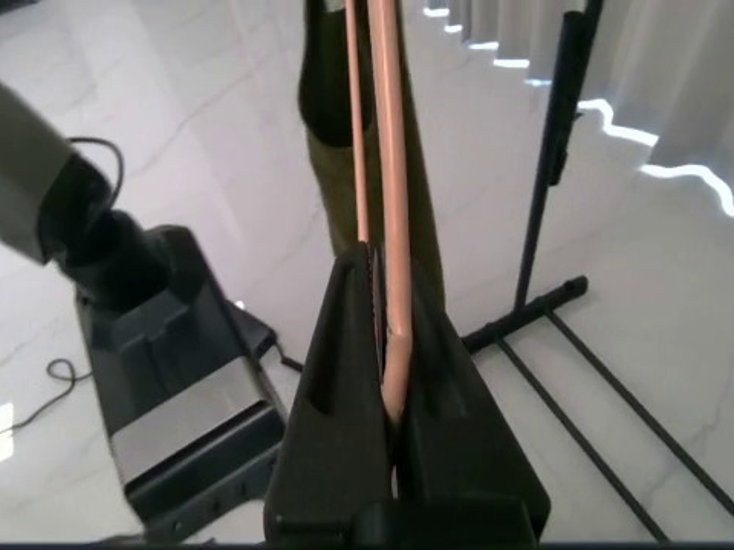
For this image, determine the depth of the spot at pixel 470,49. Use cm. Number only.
194.0
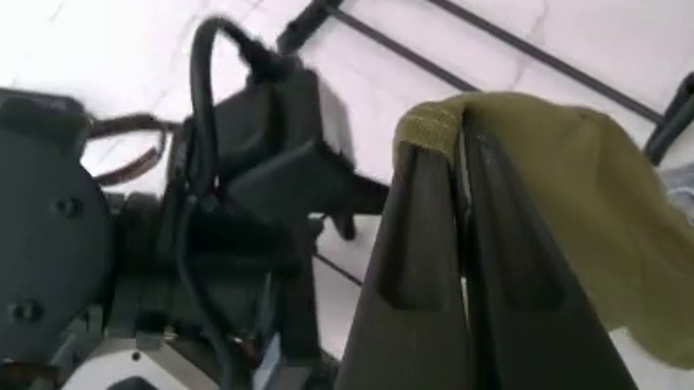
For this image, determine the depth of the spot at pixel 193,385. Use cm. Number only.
49.1
